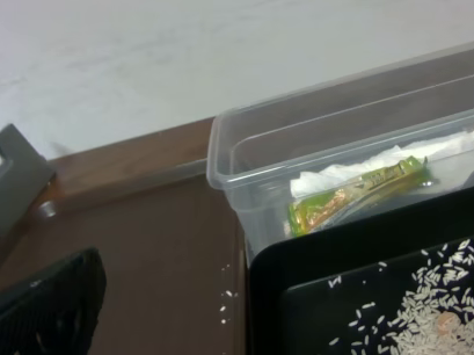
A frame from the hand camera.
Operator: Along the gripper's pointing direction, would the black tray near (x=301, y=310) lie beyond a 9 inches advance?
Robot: No.
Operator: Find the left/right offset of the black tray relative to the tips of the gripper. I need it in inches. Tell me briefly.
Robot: Just about 0.5 inches right.
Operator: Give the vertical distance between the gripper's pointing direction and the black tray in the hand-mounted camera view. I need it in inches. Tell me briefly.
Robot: About 6.1 inches down.
